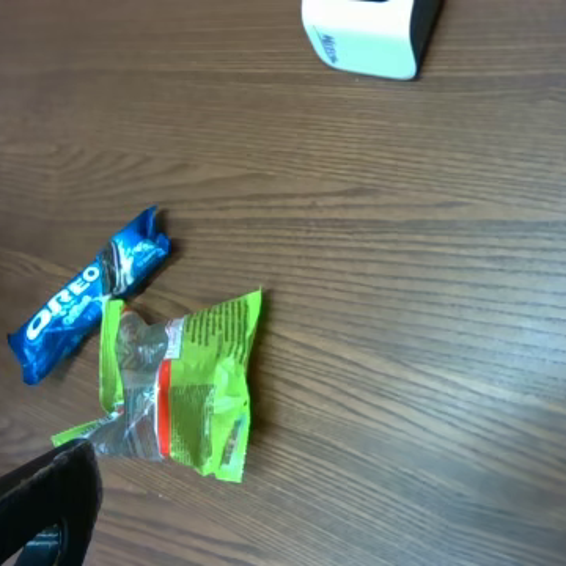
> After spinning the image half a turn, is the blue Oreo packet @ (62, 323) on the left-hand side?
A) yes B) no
B)
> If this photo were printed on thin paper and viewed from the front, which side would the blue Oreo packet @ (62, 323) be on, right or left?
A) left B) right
A)
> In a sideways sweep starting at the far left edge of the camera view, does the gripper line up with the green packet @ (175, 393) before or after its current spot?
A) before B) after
A)
